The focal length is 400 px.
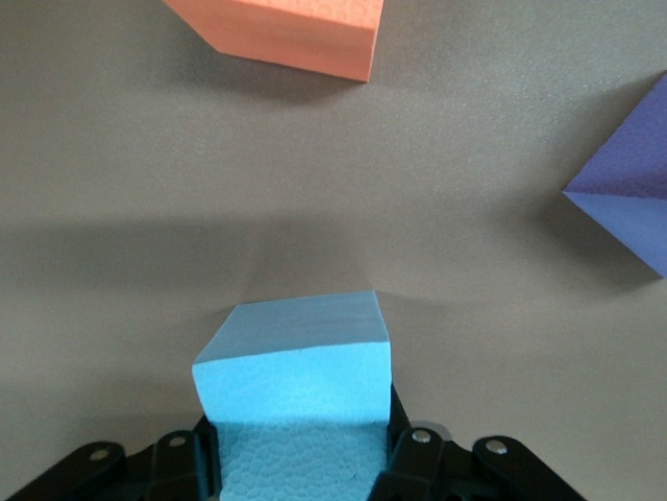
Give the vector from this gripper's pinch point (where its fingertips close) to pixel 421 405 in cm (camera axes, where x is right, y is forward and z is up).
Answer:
(5.0, 2.0, -1.0)

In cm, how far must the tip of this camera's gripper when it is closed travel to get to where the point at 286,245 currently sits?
6.4

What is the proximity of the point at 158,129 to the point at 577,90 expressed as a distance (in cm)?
16.9

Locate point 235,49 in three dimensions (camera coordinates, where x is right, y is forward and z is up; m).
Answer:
(-0.037, 0.146, 0.074)

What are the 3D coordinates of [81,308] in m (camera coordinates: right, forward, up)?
(-0.115, 0.182, -0.025)

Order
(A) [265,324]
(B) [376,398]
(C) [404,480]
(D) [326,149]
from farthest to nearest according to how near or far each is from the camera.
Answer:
1. (D) [326,149]
2. (A) [265,324]
3. (B) [376,398]
4. (C) [404,480]

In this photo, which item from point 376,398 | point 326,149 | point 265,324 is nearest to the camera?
point 376,398

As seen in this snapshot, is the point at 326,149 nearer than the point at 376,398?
No

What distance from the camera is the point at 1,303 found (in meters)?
0.18

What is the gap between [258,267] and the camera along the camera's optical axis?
17.5 cm

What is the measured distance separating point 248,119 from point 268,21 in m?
0.06

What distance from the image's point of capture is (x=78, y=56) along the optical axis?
6.36 inches

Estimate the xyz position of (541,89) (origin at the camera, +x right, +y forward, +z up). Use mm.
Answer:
(81, 157, 64)

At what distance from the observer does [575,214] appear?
16.5 cm

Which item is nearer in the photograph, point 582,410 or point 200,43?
point 200,43

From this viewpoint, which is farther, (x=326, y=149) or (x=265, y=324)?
(x=326, y=149)

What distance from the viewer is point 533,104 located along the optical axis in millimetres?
158

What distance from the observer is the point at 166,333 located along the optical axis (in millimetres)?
182

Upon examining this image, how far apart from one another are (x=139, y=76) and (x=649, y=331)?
24.0cm

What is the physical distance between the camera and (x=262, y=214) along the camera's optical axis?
6.71 inches

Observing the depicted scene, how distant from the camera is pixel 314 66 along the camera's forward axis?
14.8cm

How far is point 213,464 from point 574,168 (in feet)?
0.56

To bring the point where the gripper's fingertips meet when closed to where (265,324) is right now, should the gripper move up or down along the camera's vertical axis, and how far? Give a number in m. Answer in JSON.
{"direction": "up", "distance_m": 0.034}

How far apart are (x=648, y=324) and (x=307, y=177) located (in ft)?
0.52

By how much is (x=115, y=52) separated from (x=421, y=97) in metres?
0.12

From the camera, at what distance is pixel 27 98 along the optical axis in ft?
0.54

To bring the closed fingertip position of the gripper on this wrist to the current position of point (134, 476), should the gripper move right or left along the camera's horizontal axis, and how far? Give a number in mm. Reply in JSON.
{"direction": "left", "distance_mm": 42}
